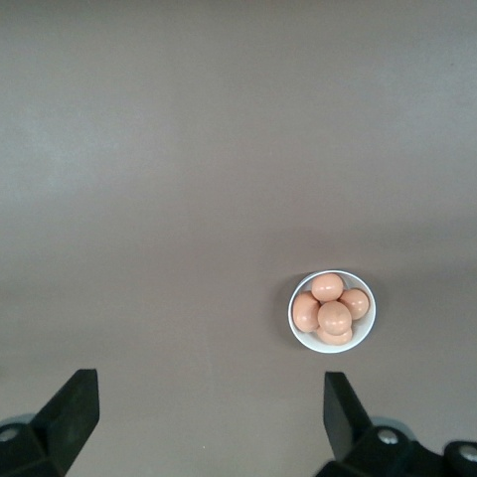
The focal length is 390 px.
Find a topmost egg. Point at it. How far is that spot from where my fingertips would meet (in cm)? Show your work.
Where the fingertips would meet: pixel (214, 380), depth ≈ 16.4 cm
Topmost egg: pixel (327, 287), depth ≈ 51.1 cm
Forward = object depth − fingertip depth = 51.1 − 16.4 = 34.7 cm
Right of the fingertips ≈ 12.7 cm
Down from the fingertips ≈ 0.4 cm
Total distance = √(forward² + right² + down²) = √(34.7² + 12.7² + 0.4²) = 37.0 cm
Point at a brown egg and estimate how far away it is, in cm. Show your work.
Location: (304, 305)
Edges: (305, 292), (305, 331)
Span in the image = 331 − 292 = 39 px
Real span ≈ 5.3 cm
Distance = focal length × real span / span in the image = 390 × 5.3 / 39 = 53.0 cm
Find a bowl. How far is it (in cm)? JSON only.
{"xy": [362, 325], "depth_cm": 53.1}
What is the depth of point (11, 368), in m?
0.590
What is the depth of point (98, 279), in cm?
56.5
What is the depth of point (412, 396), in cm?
58.8
